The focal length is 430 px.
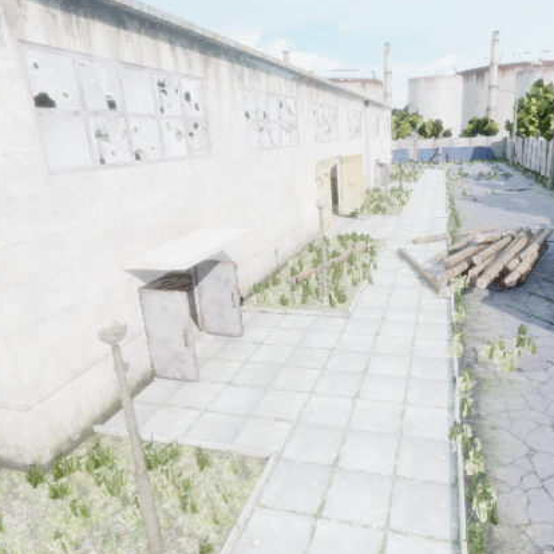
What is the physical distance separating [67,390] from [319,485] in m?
4.81

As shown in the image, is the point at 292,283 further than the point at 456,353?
Yes

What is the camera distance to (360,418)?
8399 millimetres

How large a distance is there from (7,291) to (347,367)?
6.87 metres

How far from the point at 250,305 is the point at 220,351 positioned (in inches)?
123

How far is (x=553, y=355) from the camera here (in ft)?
31.5

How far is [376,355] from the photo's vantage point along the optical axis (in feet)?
34.9

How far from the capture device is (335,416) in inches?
336

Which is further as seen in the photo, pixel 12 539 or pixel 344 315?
pixel 344 315

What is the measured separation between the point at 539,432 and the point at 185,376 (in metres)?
7.44

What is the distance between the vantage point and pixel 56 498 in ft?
24.4

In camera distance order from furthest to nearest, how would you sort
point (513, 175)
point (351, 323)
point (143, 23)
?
1. point (513, 175)
2. point (351, 323)
3. point (143, 23)

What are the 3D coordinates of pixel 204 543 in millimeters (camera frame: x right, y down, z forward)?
(-965, 3701, 6271)

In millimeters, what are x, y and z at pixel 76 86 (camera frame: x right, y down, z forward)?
(-3600, -3508, 8217)

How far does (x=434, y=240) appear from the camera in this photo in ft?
67.1

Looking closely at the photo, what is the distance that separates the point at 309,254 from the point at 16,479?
14.1 metres

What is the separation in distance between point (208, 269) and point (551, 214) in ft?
75.1

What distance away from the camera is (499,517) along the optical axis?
19.5 feet

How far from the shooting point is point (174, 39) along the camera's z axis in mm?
10611

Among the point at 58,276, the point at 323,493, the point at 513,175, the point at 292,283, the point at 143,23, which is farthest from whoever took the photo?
the point at 513,175

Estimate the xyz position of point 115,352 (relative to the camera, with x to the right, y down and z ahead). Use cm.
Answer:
(-182, 86, 526)

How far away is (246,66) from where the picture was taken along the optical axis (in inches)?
561

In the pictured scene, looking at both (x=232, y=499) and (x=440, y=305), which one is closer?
(x=232, y=499)
